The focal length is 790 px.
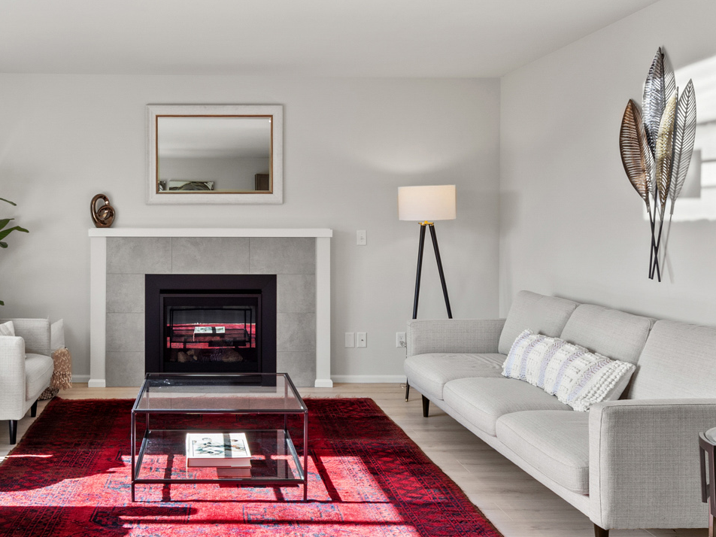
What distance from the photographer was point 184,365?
576 centimetres

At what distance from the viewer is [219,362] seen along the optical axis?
581cm

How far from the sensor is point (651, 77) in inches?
166

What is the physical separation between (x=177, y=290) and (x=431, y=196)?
1916mm

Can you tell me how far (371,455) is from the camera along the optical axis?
164 inches

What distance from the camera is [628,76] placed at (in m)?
4.48

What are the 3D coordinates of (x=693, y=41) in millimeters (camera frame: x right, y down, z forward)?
(1469, -1028, 3920)

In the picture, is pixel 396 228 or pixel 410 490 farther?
pixel 396 228

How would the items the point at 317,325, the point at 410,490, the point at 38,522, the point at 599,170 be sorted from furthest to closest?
the point at 317,325
the point at 599,170
the point at 410,490
the point at 38,522

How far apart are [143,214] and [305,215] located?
47.9 inches

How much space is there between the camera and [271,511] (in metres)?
3.26

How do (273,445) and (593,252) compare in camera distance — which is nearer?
(273,445)

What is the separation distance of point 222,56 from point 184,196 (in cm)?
118

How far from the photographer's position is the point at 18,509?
308 cm

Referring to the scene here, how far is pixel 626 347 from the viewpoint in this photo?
13.0 feet

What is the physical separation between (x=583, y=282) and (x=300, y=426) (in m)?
1.86

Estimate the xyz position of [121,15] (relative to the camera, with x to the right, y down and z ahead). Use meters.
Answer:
(-1.23, -1.33, 3.94)

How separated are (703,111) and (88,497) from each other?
3.19m

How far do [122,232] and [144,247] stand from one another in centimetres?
20

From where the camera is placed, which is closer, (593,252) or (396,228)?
(593,252)

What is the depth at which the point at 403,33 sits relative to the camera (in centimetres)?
465

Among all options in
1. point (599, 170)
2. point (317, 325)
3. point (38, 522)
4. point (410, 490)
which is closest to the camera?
point (38, 522)

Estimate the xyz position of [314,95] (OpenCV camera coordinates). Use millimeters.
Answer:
(-340, -1291, 5889)
